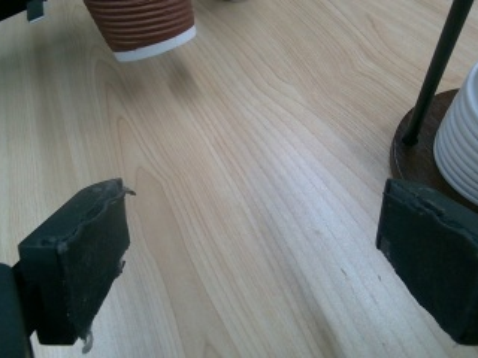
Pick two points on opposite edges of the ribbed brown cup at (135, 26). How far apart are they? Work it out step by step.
Real size ≈ 6.1 cm
Opposite edges: (97, 26), (191, 26)
Apparent size = 191 - 97 = 94 px
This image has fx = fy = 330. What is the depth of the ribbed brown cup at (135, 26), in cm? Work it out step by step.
Distance from the camera = focal length * real size / apparent size = 330 * 6.1 / 94 = 21.4 cm
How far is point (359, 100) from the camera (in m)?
0.228
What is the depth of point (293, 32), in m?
0.280
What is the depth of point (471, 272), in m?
0.063
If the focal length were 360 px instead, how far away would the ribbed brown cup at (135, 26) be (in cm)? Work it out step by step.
Distance from the camera = focal length * real size / apparent size = 360 * 6.1 / 94 = 23.4 cm
